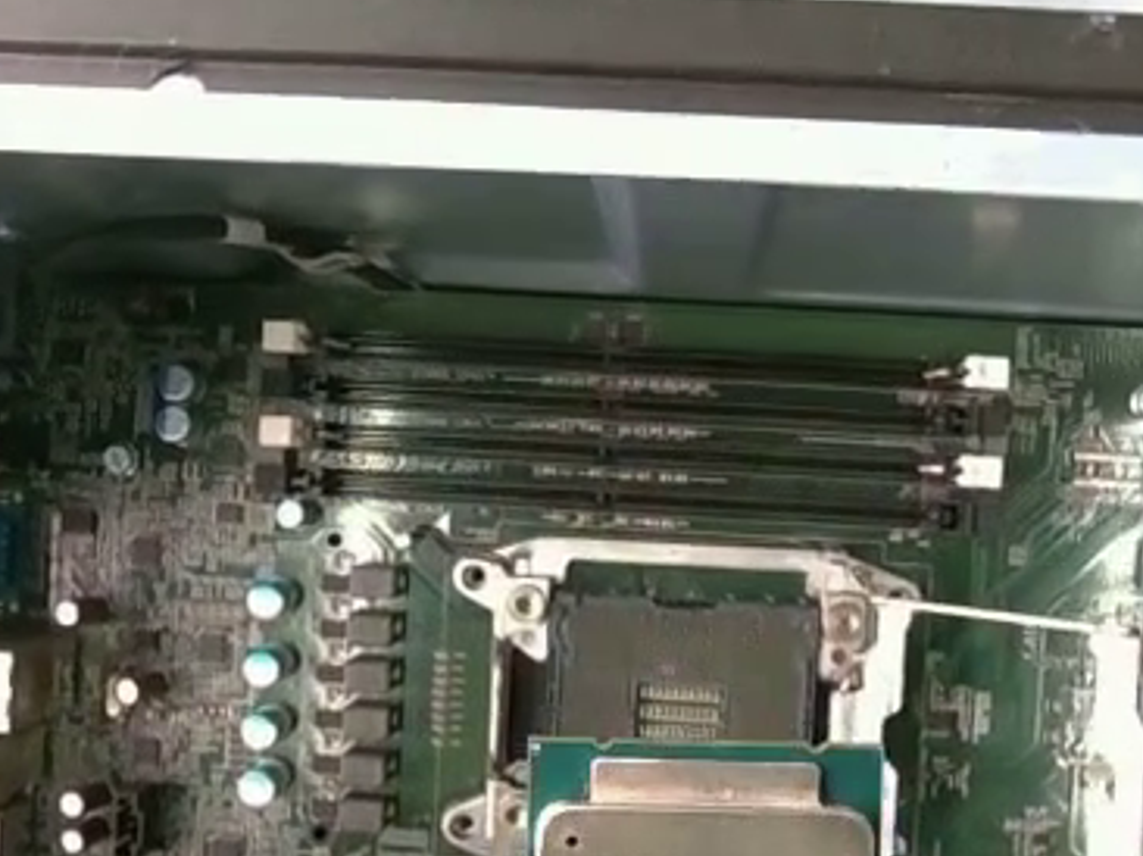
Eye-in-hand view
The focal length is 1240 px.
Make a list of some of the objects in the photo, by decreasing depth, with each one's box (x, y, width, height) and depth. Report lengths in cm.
1. black RAM slot: [325, 334, 634, 57]; 27.4 cm
2. black RAM slot: [312, 472, 653, 59]; 26.5 cm
3. black cable: [25, 212, 384, 75]; 23.8 cm

